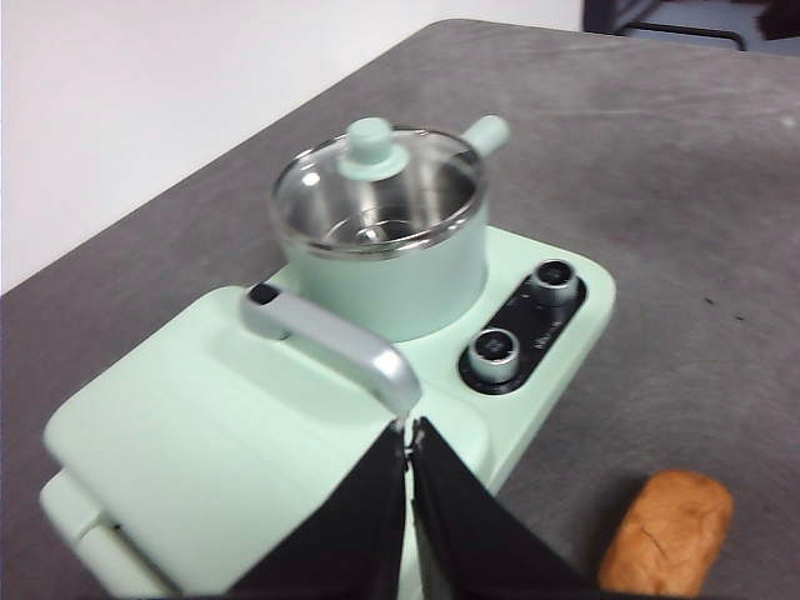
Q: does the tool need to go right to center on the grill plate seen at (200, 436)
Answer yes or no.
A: No
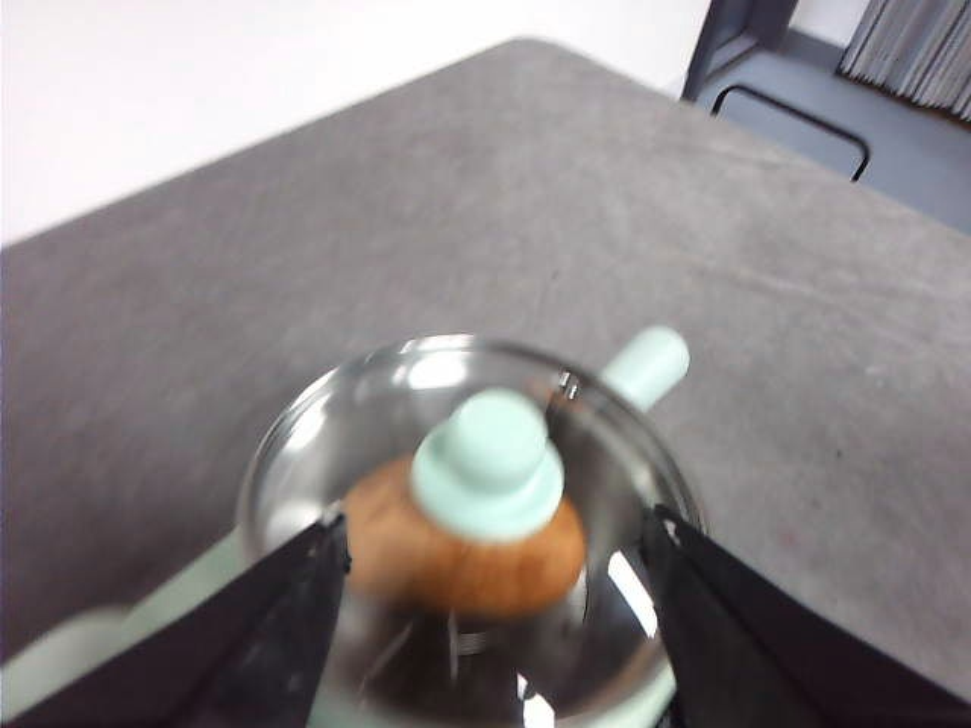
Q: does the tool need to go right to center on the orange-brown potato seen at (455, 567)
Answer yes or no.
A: No
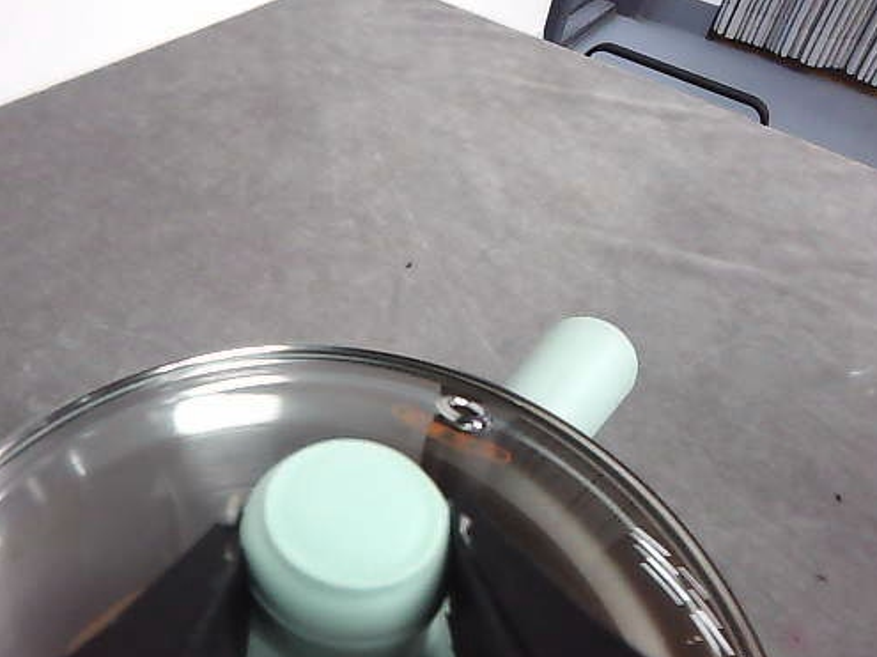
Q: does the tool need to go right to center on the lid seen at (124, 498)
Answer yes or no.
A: No
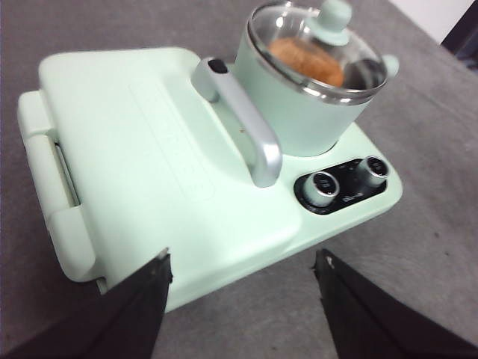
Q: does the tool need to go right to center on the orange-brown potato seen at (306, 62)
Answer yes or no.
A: Yes
